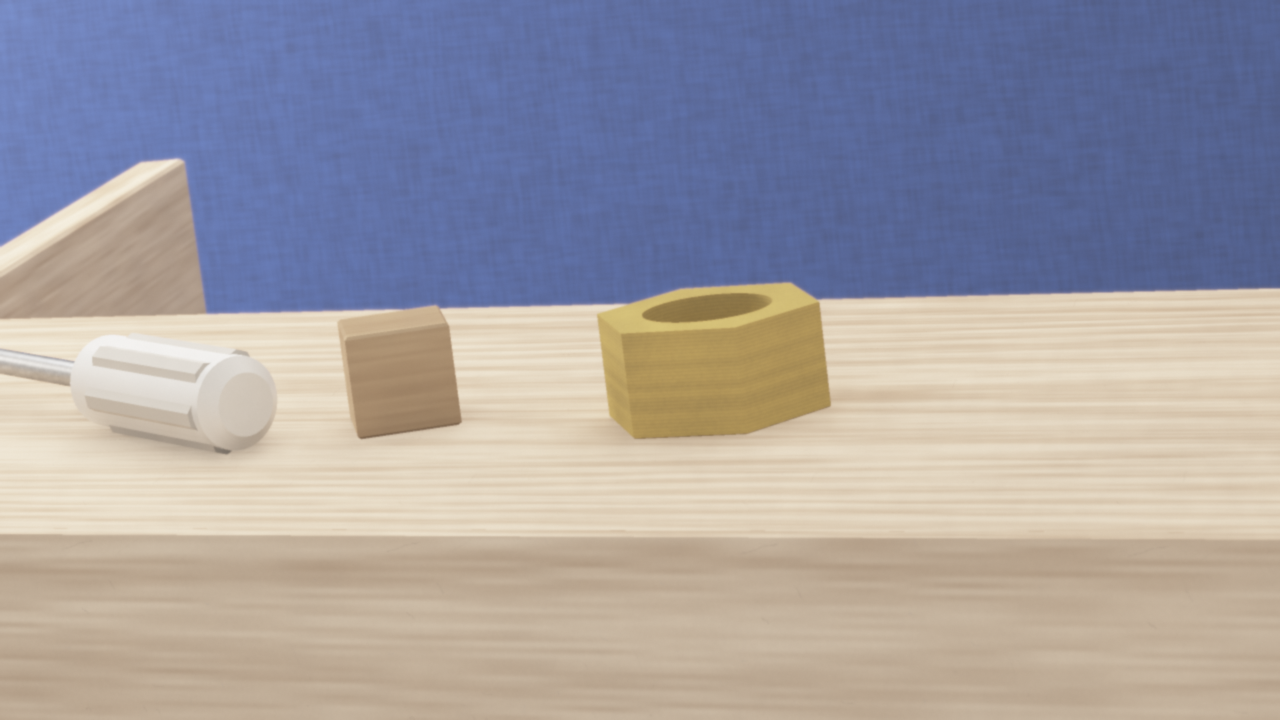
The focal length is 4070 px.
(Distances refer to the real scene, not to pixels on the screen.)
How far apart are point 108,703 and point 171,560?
0.108ft

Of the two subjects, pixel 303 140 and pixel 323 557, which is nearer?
pixel 323 557

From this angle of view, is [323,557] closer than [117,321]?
Yes

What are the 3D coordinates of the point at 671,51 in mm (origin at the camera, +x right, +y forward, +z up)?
(12, 1490, 113)

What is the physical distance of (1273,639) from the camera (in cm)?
64.5

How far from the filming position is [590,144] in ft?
4.946

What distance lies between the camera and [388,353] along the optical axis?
0.788 m

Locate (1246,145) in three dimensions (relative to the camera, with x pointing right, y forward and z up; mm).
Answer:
(214, 1437, 76)

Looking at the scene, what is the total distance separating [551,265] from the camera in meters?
1.523

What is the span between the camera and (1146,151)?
1448 mm

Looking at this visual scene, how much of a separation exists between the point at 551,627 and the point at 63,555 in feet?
0.327

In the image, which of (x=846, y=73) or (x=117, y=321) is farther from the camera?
(x=846, y=73)

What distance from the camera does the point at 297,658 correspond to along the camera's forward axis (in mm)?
727

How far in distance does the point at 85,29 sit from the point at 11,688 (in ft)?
2.712

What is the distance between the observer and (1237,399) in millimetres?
736

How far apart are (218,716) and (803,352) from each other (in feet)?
0.421

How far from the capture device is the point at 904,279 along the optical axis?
1.485 metres
